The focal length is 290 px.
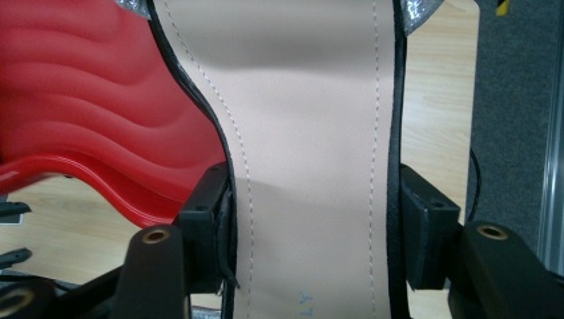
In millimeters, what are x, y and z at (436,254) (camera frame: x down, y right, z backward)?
(22, 36, -67)

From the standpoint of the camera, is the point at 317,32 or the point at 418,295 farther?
the point at 418,295

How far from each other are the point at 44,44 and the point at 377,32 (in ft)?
0.63

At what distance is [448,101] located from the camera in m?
0.47

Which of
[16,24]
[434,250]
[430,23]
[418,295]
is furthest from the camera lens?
[430,23]

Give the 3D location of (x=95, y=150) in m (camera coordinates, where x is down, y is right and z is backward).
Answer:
(-0.005, -0.120, -0.184)

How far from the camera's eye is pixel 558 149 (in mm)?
1031

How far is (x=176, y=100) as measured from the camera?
168 mm

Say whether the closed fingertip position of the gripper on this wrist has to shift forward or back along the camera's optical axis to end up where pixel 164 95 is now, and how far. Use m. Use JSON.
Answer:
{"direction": "forward", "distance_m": 0.055}

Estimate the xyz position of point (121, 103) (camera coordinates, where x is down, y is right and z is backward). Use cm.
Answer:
(-3.4, -9.6, -17.2)

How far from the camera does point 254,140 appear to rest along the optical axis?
0.07 meters

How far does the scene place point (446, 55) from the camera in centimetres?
48.6

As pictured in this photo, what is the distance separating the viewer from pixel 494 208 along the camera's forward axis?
1025 mm

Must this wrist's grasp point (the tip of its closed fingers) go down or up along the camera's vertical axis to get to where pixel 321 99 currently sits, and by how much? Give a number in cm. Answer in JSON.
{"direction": "up", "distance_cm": 2.2}

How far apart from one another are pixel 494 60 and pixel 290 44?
136.1cm

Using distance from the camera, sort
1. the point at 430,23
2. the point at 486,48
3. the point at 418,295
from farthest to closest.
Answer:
the point at 486,48, the point at 430,23, the point at 418,295

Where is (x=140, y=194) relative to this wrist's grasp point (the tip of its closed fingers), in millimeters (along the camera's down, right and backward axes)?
(16, -98, -69)

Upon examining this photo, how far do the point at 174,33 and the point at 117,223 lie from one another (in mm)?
528

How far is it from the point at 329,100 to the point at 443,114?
1.565 ft

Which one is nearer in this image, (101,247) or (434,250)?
(434,250)

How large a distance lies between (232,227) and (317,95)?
0.04 metres

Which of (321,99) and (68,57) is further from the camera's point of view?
(68,57)

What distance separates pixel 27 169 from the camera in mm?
185

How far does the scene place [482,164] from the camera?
1.05 metres

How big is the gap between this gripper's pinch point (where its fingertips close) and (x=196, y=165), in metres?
0.09

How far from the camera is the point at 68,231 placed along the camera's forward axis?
0.52 meters
